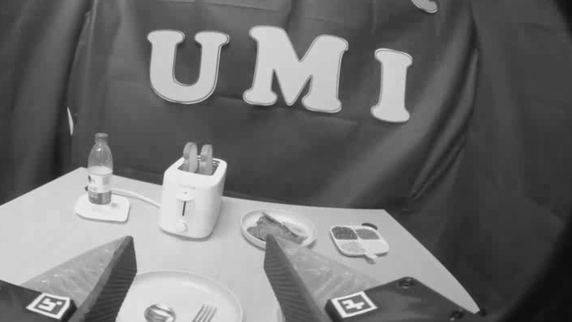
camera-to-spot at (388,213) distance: 103.8 cm
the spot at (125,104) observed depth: 83.2 cm
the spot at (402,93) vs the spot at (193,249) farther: the spot at (402,93)
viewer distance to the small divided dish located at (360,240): 69.7 cm
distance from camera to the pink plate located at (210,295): 38.2 cm
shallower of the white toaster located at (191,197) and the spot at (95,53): the white toaster located at (191,197)
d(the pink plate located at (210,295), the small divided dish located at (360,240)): 45.5 cm
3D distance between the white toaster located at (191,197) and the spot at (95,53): 77.6 cm
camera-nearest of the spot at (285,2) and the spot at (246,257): the spot at (246,257)
